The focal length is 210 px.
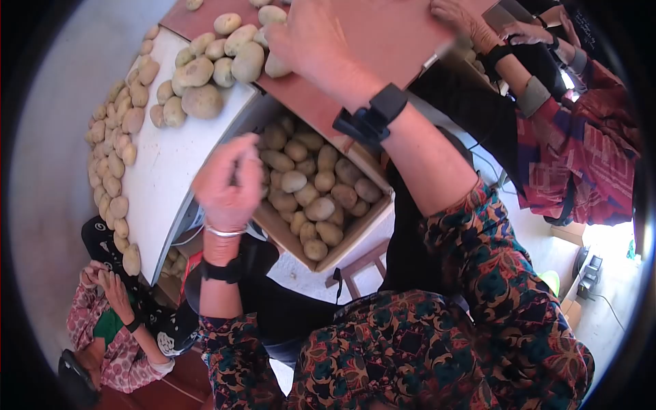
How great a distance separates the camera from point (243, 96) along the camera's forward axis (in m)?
0.307

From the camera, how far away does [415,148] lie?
169 mm

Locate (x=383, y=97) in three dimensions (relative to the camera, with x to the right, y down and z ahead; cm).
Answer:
(4.5, -9.0, 15.0)

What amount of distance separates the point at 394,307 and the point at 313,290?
1.947 ft

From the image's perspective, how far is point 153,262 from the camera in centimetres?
38.6

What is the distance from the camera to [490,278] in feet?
0.469

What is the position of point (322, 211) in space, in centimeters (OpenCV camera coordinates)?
(-1.6, 0.9, 50.3)

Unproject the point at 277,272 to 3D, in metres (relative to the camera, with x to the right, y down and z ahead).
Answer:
(-0.201, 0.257, 0.780)

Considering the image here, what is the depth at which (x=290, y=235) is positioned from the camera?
0.559 m

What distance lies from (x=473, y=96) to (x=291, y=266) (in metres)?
0.835

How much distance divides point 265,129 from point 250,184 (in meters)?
0.354

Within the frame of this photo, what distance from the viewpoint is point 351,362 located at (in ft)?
0.618

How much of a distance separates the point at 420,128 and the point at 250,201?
0.622 ft

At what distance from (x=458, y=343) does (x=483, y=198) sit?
147mm

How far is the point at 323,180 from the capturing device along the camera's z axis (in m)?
0.537

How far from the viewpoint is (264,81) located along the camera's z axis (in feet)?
0.949

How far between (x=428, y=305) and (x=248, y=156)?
0.280 meters

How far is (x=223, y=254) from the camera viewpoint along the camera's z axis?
0.801ft
